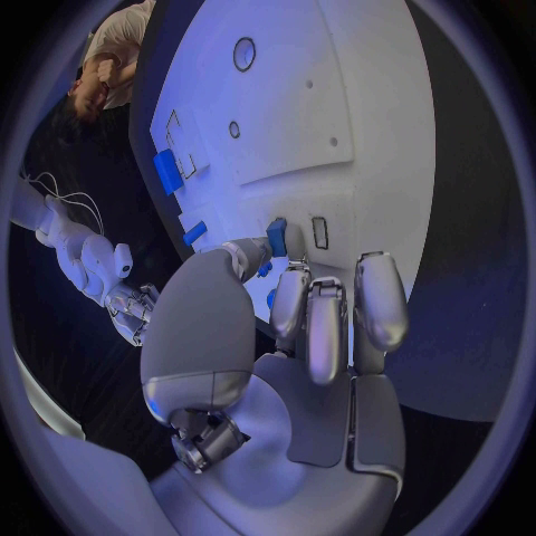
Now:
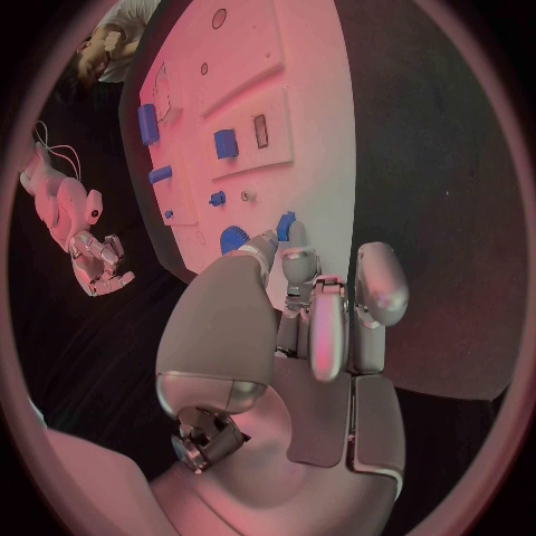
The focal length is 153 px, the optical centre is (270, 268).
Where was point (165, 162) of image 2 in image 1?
[197, 217]
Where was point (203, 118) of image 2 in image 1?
[241, 186]
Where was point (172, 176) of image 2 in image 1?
[207, 232]
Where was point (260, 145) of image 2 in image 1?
[318, 245]
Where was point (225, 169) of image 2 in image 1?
hidden
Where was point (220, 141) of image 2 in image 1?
[274, 241]
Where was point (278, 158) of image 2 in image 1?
[338, 263]
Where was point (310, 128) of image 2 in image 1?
[376, 242]
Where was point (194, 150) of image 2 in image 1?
[232, 214]
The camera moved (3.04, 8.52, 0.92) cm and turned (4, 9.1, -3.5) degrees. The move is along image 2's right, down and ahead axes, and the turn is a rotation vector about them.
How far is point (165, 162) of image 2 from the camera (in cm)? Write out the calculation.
Same point in image 1: (197, 217)
Lens distortion: too large to triangulate
Estimated depth ≈ 20.4 cm
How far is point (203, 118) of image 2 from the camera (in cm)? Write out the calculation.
Same point in image 1: (241, 186)
Lens distortion: too large to triangulate
Estimated depth ≈ 14.3 cm
